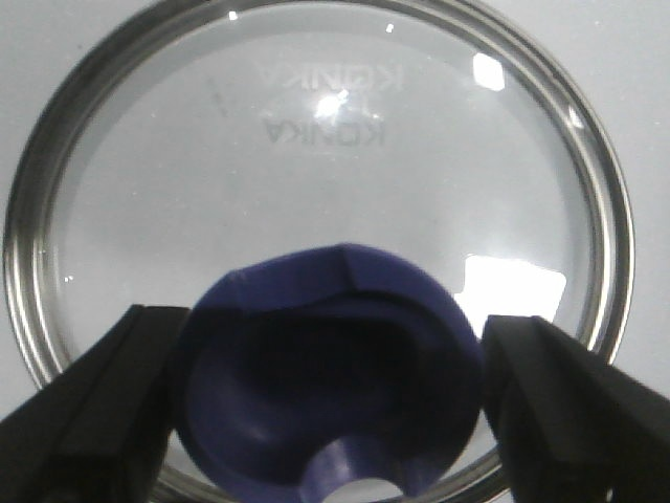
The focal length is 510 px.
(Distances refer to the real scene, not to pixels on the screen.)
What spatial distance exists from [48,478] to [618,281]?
0.487 feet

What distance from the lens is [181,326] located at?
0.320 feet

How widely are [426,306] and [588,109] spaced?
0.269ft

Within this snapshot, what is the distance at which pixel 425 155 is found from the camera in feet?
0.485

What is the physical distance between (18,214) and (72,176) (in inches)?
0.70

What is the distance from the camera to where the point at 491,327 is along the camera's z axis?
10.3 cm

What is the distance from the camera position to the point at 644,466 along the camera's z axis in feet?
0.226

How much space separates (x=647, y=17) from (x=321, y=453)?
140mm

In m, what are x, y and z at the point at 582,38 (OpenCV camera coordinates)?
(0.067, -0.052, 0.141)

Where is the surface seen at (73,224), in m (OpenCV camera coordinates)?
(-0.076, -0.001, 0.151)

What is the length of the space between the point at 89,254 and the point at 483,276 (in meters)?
0.118

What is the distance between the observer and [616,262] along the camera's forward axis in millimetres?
150

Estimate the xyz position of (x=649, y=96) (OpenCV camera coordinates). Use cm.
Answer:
(8.8, -3.7, 14.5)

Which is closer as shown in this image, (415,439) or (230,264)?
(415,439)

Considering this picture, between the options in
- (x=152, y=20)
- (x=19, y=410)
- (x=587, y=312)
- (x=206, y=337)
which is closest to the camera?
(x=19, y=410)

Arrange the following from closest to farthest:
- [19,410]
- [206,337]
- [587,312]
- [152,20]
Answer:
1. [19,410]
2. [206,337]
3. [152,20]
4. [587,312]

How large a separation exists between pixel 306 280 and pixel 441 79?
0.250 ft

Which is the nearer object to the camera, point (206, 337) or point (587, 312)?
point (206, 337)

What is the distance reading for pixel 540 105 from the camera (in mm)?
143

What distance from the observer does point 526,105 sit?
0.145 metres

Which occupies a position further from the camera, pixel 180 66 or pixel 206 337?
pixel 180 66

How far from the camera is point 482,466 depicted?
0.170 meters

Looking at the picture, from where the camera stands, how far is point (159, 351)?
0.302ft
